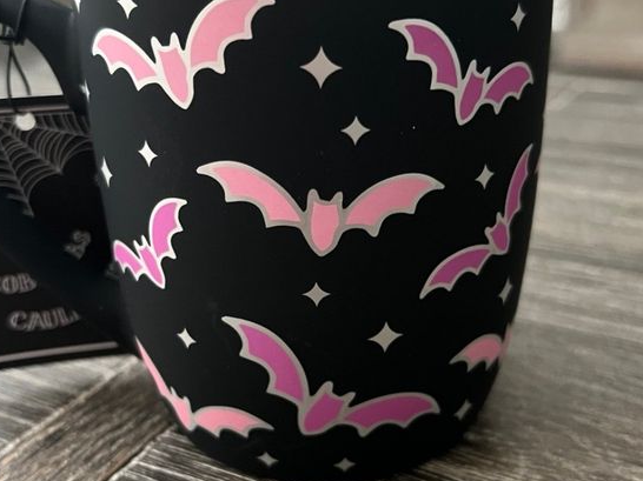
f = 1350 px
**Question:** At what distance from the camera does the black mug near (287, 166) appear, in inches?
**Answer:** 9.2 inches

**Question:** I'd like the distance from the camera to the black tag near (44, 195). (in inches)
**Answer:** 11.2 inches

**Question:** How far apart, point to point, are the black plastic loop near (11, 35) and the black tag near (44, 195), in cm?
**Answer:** 3.8 centimetres

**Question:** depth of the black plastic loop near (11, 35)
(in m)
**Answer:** 0.263 metres

